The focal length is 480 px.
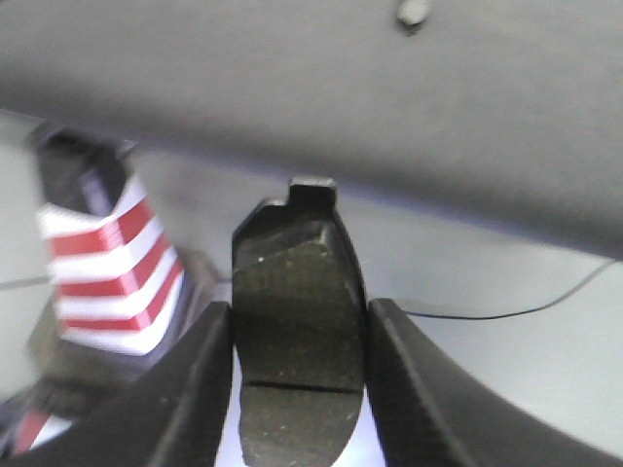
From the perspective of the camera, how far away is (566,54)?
670mm

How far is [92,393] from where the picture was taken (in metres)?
1.049

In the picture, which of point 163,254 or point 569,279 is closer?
point 163,254

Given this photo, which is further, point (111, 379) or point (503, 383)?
point (503, 383)

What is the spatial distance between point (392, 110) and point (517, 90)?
17.9cm

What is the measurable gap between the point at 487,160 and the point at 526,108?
11.4cm

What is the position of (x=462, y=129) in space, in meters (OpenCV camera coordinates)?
(0.190, -0.098, 0.562)

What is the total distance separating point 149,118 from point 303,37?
0.733 feet

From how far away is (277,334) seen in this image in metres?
0.115

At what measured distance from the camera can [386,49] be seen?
62.2 centimetres

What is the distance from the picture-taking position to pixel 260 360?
4.65 inches

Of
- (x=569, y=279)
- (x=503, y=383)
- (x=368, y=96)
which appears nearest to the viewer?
(x=368, y=96)

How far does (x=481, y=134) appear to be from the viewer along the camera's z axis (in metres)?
0.562

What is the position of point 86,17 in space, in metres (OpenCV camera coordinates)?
(-0.252, -0.231, 0.570)

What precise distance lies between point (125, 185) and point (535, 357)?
1160 mm

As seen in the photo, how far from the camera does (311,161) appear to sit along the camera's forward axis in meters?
0.528

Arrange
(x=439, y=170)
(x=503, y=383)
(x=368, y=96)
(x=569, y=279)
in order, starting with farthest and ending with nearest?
(x=569, y=279), (x=503, y=383), (x=368, y=96), (x=439, y=170)

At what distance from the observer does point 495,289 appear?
1425 millimetres

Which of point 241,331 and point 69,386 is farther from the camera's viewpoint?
point 69,386

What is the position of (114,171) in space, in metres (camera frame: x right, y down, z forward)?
(-0.280, -0.064, 0.730)

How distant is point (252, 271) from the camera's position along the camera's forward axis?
0.110 meters

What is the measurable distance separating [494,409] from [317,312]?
4.8cm

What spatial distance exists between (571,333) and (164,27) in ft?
4.438
